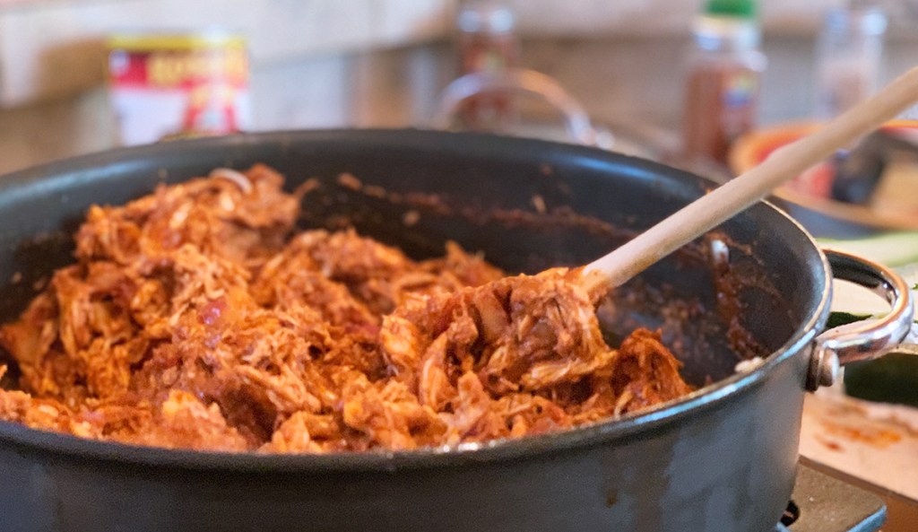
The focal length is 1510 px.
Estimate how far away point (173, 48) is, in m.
0.818
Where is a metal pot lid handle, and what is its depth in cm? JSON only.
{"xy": [523, 86], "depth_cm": 103.0}
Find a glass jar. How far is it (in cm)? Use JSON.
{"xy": [722, 85], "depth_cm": 99.8}
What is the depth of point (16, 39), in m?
0.839
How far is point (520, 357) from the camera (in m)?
0.596
